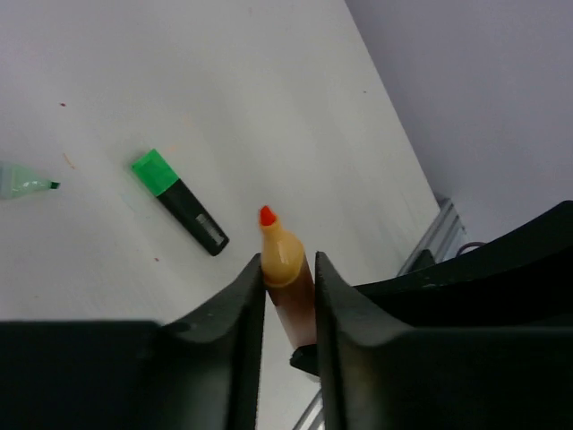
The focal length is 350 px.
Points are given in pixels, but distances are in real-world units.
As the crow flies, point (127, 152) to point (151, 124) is 0.038 m.
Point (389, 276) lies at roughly 0.526 m from the camera.
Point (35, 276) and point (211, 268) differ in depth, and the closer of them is point (35, 276).
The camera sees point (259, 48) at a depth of 0.444 m.
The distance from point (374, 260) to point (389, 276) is 0.043 m.
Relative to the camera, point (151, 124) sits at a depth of 0.313 m.
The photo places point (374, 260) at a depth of 0.507 m.
